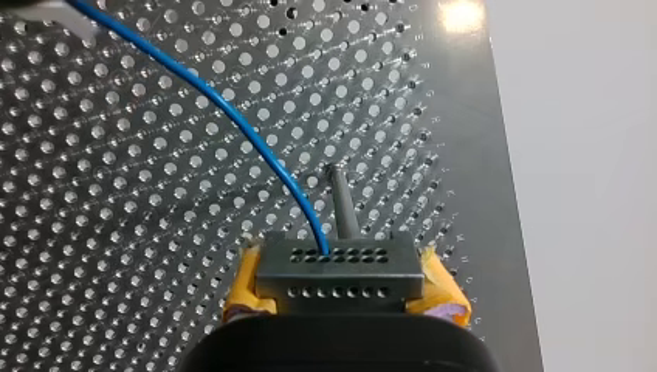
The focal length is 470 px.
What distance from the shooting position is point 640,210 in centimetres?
38.7

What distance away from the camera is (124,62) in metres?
0.330

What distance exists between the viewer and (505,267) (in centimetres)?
39.3

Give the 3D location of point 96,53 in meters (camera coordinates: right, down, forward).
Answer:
(-0.164, -0.102, 0.328)

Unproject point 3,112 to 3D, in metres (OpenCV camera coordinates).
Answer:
(-0.236, -0.063, 0.338)

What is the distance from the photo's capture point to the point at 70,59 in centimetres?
32.9

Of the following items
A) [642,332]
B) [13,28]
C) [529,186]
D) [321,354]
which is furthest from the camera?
[642,332]

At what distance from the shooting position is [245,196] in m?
0.365

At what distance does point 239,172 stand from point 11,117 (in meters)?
0.167

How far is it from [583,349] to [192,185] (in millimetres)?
372

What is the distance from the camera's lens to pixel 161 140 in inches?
13.69

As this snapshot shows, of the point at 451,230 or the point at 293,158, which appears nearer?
the point at 293,158

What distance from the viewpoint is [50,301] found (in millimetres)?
385

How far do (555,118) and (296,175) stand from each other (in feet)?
0.669

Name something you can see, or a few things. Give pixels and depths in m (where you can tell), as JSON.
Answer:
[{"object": "thin post", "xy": [341, 202], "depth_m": 0.281}, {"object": "grey perforated block", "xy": [341, 259], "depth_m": 0.120}, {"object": "blue cable", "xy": [233, 117]}]

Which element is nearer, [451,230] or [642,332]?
[451,230]

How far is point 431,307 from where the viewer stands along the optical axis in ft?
0.372

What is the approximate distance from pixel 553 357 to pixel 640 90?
0.239m
